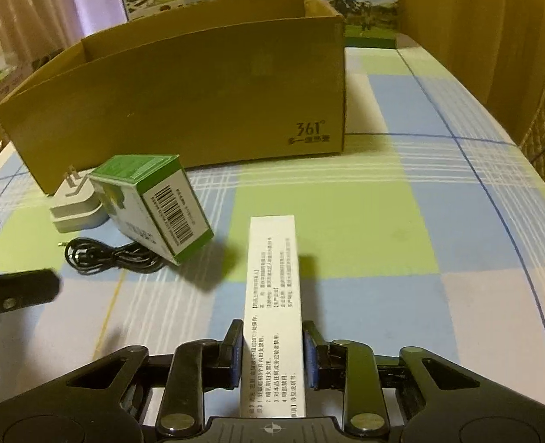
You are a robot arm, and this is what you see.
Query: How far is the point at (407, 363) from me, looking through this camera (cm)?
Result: Roughly 7.8 centimetres.
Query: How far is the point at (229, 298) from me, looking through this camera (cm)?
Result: Roughly 19.7 centimetres.
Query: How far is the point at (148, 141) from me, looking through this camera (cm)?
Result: Roughly 27.3 centimetres.
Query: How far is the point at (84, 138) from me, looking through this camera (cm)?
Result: Roughly 26.3 centimetres.
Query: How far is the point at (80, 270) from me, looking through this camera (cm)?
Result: Roughly 22.1 centimetres.
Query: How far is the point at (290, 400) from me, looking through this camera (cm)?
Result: Roughly 10.2 centimetres.
